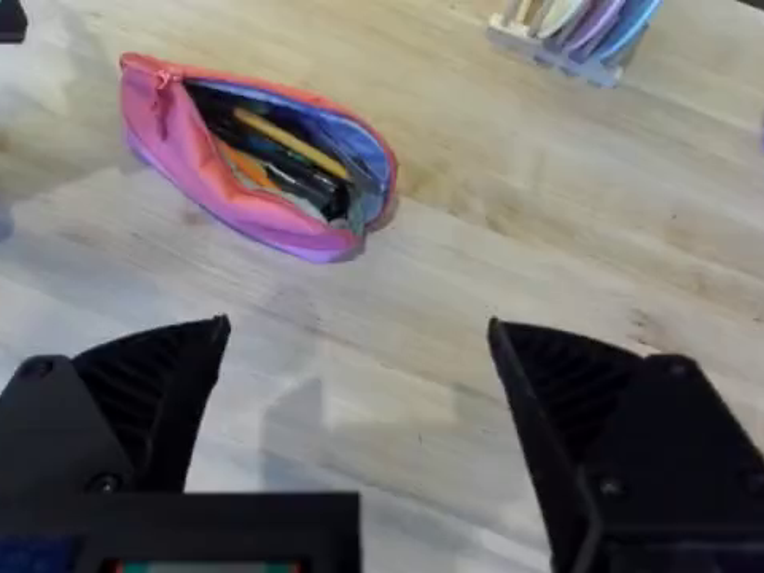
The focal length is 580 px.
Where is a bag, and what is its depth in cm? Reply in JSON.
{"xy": [284, 164], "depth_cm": 45.8}
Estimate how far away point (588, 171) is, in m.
0.510
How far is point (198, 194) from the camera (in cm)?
44.1
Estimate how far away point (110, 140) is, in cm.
48.3
